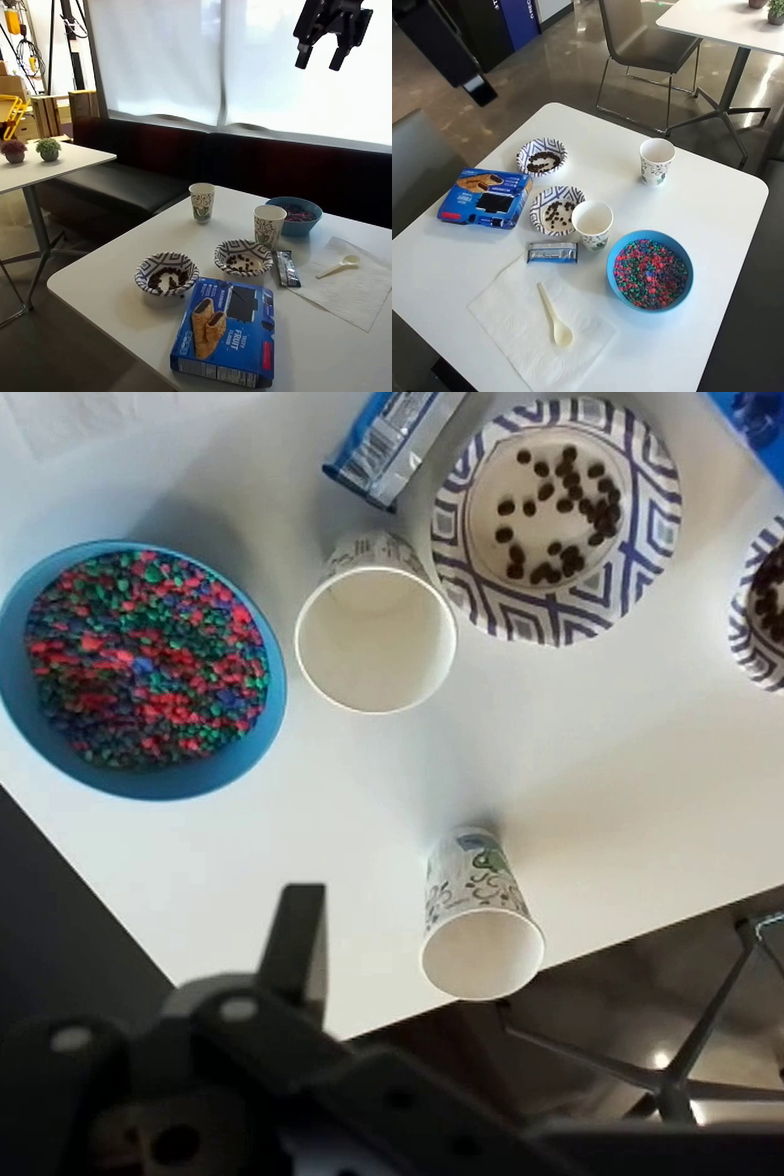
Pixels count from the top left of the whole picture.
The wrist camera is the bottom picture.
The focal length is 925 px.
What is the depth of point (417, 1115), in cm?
8.9
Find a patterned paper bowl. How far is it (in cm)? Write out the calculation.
Position in the image: (657, 525)
Edge pixels: (430, 522), (679, 522)
Size in the image = 679 - 430 = 249 px
Physical size ≈ 14.9 cm
Depth = focal length × physical size / size in the image = 925 × 14.9 / 249 = 55.4 cm
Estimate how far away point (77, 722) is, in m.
0.60
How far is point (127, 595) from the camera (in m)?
0.56
